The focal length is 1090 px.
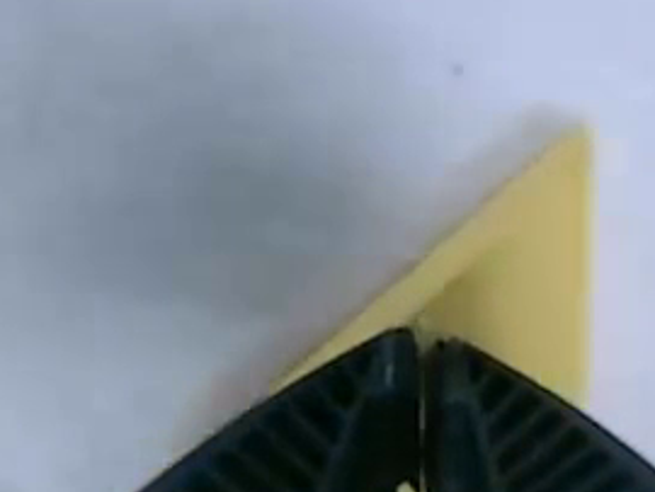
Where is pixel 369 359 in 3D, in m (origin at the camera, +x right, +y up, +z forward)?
(0.005, -0.013, 0.122)

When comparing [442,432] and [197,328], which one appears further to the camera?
[197,328]

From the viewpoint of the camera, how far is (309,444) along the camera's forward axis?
0.360ft

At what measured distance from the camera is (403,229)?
123 mm

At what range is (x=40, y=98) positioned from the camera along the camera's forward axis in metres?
0.12

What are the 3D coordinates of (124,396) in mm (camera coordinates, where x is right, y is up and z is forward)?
(-25, -19, 144)

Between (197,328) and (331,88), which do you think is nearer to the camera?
(331,88)

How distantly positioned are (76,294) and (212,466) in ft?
0.13

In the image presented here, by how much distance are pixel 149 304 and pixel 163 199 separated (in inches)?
0.60

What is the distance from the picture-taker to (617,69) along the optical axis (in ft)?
0.35

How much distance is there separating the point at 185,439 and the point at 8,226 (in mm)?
36

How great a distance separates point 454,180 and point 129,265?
0.04 m

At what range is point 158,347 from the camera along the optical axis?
5.45 inches

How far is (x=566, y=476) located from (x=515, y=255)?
30 millimetres

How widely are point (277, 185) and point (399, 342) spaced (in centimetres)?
2.2

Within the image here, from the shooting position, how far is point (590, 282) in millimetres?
123

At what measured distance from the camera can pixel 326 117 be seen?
0.12 metres

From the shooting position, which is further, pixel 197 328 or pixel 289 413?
pixel 197 328

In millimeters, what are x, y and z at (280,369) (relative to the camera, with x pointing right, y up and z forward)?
(-6, -15, 138)

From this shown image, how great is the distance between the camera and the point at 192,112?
119mm

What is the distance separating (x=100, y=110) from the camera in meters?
0.12
